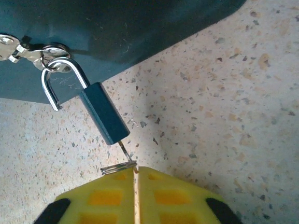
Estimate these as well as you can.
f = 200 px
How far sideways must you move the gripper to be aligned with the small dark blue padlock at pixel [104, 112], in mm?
14 mm left
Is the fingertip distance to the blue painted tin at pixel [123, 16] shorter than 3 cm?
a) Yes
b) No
b
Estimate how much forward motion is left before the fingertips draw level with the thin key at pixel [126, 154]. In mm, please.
15 mm
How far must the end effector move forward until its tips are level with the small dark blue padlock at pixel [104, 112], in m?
0.007 m
